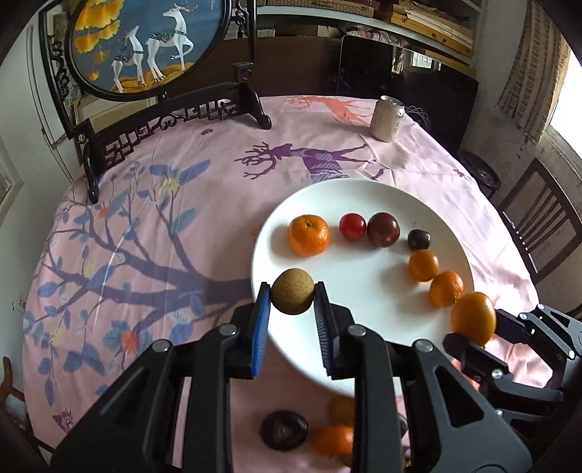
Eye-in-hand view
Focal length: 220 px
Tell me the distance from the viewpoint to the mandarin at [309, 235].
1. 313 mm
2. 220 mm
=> 2. 220 mm
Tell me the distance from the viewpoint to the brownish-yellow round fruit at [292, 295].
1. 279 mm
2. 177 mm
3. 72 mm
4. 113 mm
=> 4. 113 mm
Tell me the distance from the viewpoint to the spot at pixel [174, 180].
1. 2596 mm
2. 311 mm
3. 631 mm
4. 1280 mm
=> 2. 311 mm
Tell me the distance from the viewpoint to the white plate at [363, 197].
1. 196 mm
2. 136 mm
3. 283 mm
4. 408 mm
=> 3. 283 mm
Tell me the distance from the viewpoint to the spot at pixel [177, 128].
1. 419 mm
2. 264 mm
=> 1. 419 mm
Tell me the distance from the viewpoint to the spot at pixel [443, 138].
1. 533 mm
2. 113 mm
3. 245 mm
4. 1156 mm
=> 4. 1156 mm
